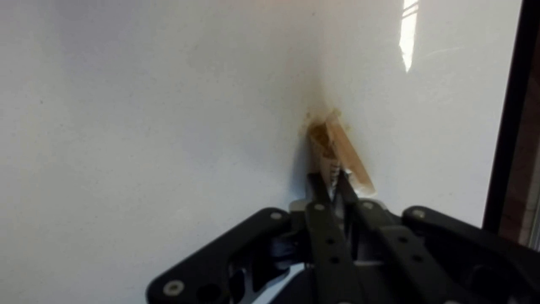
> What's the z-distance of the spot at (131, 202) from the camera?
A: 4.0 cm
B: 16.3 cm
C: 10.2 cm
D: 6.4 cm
B
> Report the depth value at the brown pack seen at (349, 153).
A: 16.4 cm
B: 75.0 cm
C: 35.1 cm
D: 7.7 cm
A
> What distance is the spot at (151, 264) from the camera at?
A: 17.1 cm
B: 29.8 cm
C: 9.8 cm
A
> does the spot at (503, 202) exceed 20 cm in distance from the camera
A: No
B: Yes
B
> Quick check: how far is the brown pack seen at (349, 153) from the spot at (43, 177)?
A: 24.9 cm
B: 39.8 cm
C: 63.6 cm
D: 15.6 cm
D
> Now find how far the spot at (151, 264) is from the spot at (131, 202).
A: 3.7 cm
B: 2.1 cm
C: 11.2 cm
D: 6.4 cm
A
